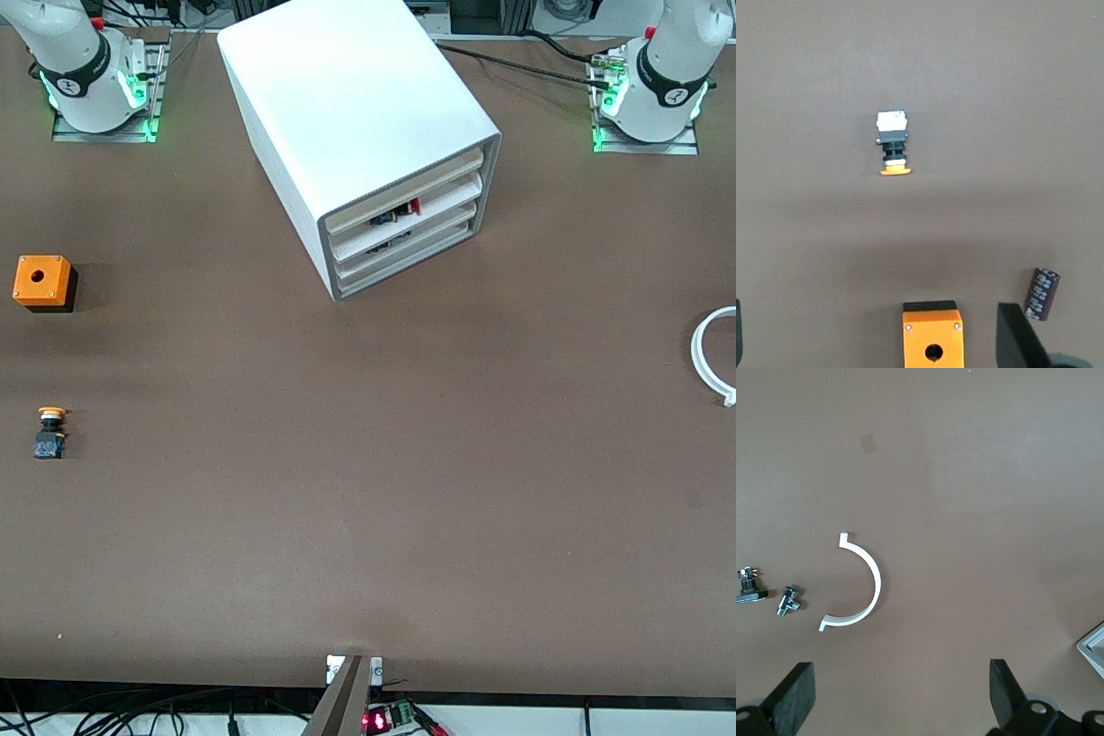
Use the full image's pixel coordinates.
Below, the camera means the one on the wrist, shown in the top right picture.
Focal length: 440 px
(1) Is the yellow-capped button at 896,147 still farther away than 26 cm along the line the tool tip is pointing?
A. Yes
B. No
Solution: A. Yes
